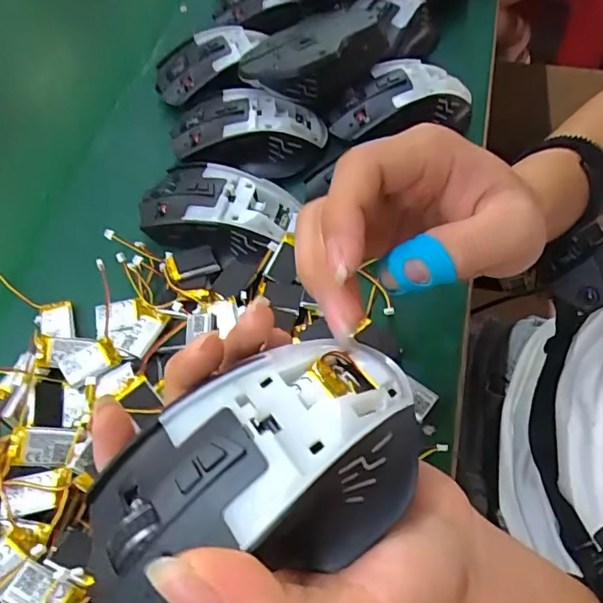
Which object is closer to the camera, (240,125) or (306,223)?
(306,223)

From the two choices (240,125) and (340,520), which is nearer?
(340,520)

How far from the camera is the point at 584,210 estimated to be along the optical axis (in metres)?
0.304

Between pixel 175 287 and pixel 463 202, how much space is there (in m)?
0.190

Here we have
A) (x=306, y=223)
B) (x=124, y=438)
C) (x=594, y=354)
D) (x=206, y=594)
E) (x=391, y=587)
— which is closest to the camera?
(x=206, y=594)

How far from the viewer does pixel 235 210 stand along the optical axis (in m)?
0.347

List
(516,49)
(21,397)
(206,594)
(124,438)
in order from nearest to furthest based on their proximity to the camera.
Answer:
(206,594) → (124,438) → (21,397) → (516,49)

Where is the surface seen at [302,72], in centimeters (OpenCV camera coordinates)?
(0.1, -16.1, 37.0)

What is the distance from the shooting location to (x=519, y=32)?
1.226 m

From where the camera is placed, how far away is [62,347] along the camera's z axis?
1.064 feet

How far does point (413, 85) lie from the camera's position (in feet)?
1.290

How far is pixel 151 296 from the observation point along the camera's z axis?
0.344 metres

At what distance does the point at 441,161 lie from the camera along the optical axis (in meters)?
0.207

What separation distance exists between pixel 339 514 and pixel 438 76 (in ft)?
1.199

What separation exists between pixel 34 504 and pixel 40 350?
92mm

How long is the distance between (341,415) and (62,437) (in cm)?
19.8

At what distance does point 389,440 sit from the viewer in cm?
16.8

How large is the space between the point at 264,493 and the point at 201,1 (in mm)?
521

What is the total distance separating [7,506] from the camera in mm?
269

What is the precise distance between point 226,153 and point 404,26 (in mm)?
196

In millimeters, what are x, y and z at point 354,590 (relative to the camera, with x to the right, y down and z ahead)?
(15, 81, 147)

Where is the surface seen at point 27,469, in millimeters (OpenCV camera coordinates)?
(-147, 90, 281)

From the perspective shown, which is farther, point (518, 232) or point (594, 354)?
point (594, 354)
